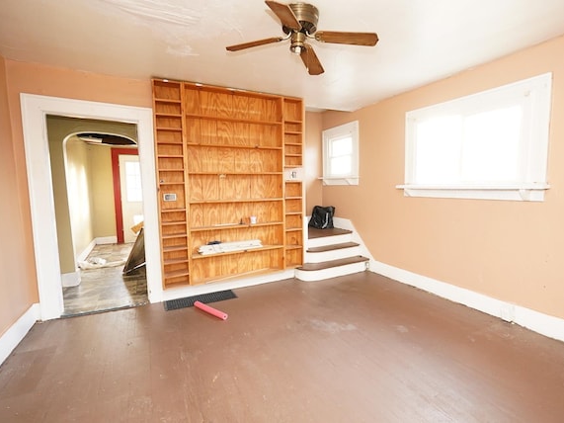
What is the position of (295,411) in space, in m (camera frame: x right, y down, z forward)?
(0.09, 1.21, 1.66)

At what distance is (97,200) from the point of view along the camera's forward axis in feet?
22.3

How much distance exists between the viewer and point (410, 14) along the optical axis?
188cm

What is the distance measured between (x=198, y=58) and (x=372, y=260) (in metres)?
3.53

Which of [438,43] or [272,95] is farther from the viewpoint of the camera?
[272,95]

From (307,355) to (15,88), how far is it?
3.61 meters

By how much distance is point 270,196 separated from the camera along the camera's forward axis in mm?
3994

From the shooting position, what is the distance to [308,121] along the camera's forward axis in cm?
531

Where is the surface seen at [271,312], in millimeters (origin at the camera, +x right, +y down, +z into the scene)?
(-112, 1097, 2995)

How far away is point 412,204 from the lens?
3590 millimetres

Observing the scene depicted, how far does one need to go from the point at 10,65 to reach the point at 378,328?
4247 mm

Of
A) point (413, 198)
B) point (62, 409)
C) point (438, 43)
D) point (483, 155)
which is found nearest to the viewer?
point (62, 409)

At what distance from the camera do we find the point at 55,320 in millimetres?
2950

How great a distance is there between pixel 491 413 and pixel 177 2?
3.16 metres

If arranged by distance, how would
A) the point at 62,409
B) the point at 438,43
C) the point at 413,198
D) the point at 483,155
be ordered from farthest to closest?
the point at 413,198, the point at 483,155, the point at 438,43, the point at 62,409

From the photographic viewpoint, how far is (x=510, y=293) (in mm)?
2599

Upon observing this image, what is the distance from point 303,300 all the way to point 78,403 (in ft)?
7.02

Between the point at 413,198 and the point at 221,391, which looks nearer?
the point at 221,391

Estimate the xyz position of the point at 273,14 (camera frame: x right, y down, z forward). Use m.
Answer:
(-0.06, -1.34, 1.88)

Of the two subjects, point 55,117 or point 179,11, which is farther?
point 55,117

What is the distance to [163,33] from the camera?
7.09 ft

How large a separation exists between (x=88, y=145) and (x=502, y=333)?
26.7ft

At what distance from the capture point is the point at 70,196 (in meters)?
4.71
